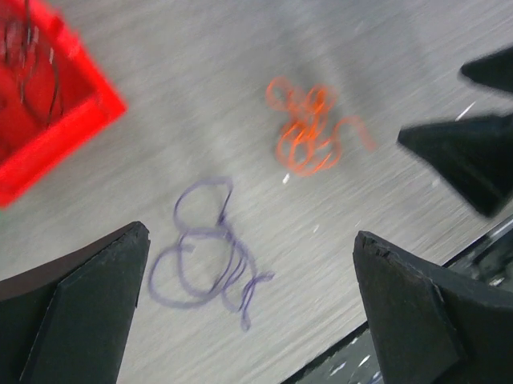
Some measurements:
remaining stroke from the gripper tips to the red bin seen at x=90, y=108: 12 cm
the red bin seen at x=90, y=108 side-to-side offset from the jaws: left: 12 cm
